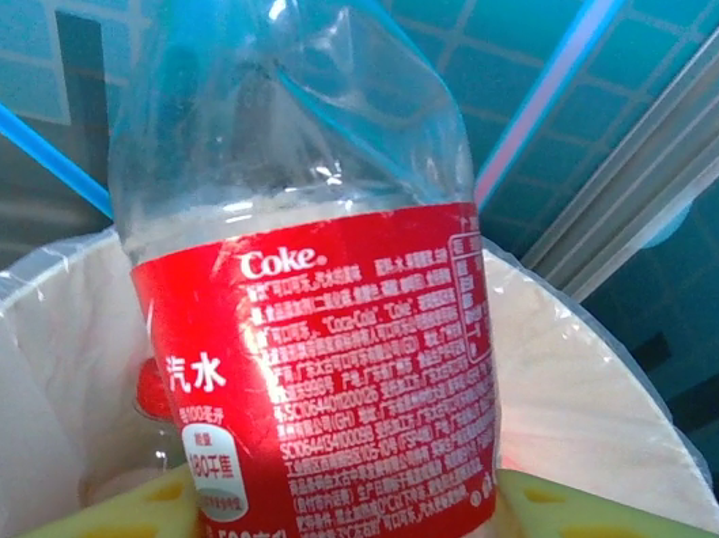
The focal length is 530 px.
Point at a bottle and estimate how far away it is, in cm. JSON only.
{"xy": [291, 165], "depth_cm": 6.4}
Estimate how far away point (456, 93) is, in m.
0.283
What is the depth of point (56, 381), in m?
0.187
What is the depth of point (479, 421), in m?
0.072
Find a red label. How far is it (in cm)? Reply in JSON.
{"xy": [322, 348], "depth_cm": 6.0}
